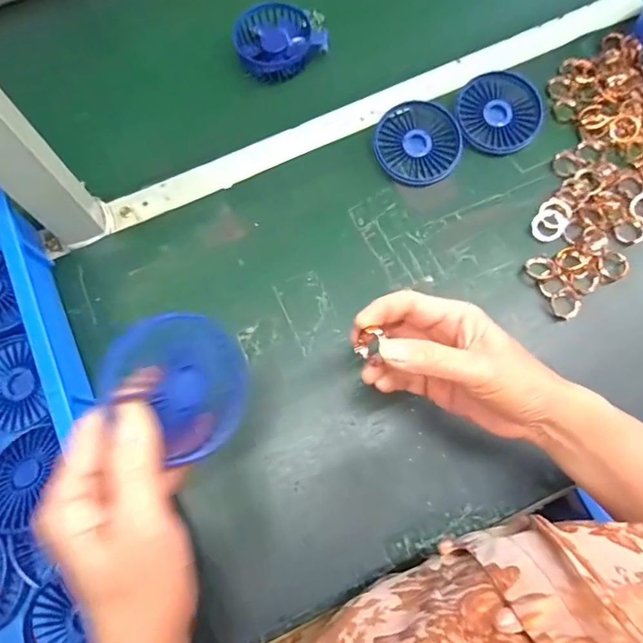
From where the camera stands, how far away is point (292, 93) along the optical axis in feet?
2.902

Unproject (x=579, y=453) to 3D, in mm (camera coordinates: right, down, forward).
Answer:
(172, 89, 309)

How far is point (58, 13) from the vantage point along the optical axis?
2.402 ft

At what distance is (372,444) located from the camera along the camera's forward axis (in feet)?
1.334

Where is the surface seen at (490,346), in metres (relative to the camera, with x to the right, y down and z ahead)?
(0.108, 0.016, 0.298)

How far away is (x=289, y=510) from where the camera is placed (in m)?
0.396

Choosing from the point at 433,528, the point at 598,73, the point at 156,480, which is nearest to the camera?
the point at 156,480

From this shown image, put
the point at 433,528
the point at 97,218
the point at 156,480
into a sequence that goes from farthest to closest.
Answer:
the point at 97,218
the point at 433,528
the point at 156,480

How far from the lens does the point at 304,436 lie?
413 mm

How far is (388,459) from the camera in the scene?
0.403 meters

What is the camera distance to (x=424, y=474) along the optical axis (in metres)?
0.398

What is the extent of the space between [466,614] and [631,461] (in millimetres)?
157

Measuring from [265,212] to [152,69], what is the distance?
556 millimetres

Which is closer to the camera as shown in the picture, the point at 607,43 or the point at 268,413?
the point at 268,413

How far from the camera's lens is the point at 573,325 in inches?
19.12

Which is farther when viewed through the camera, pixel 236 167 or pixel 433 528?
pixel 236 167

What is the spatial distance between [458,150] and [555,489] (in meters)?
0.330

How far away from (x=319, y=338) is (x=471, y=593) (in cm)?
24.6

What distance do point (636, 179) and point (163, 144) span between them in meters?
0.788

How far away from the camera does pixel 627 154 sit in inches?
18.64

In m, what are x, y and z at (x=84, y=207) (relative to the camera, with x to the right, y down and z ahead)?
(-0.217, -0.104, 0.426)

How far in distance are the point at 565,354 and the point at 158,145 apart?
80.0 cm
